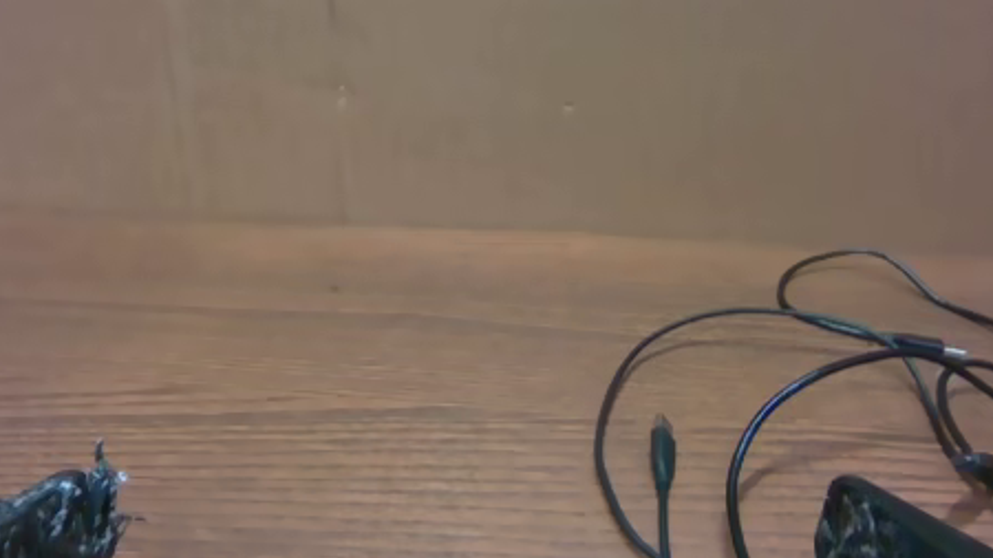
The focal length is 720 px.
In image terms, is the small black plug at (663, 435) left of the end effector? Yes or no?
no
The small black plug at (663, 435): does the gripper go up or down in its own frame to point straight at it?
Move the gripper down.
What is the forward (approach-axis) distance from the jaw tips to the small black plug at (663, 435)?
23.2 cm more.
